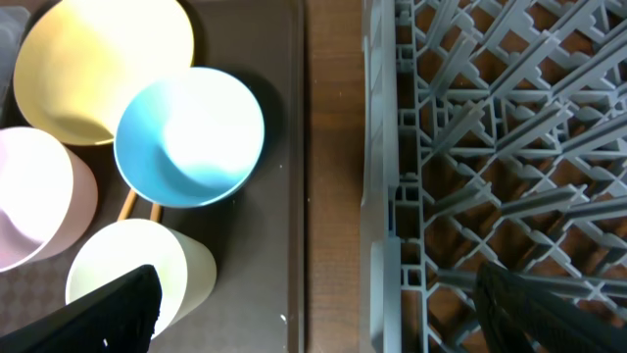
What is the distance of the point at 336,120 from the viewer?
29.8 centimetres

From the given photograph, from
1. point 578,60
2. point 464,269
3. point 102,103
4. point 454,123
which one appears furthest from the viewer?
point 102,103

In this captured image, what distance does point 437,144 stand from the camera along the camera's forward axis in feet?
0.845

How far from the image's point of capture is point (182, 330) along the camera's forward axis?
262 mm

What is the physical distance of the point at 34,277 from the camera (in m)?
0.281

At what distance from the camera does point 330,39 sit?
320 mm

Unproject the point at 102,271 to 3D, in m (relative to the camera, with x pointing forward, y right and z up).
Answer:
(0.195, -0.129, -0.059)

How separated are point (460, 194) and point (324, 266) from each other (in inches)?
4.83

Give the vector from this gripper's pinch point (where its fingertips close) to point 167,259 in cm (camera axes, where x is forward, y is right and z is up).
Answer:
(10.0, -8.8, -1.7)

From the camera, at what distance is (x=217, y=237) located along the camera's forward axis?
0.278m

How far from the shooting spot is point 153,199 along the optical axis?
0.789 ft

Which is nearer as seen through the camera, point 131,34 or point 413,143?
point 413,143

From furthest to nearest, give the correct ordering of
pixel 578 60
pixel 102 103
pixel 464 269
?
pixel 102 103 → pixel 578 60 → pixel 464 269

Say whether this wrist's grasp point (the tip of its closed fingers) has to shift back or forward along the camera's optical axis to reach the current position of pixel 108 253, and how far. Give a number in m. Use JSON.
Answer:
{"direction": "forward", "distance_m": 0.101}

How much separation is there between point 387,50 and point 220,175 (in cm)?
17.3

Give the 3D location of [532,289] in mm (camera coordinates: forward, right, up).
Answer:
(74, 52, -27)

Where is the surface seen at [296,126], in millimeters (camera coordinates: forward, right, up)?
(299, -13, 45)

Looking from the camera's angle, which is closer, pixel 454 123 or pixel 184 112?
pixel 454 123

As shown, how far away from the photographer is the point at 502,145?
0.258 meters

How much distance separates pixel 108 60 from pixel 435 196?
0.353m

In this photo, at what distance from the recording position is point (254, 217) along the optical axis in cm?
28.1

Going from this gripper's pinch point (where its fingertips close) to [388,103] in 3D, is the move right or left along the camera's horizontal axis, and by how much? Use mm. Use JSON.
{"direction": "right", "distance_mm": 47}

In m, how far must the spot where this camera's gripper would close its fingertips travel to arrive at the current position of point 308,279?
0.177

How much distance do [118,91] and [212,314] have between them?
23.8 cm

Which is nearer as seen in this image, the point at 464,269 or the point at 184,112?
the point at 464,269

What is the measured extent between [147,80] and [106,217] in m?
0.140

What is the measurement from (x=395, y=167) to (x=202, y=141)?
18.7 centimetres
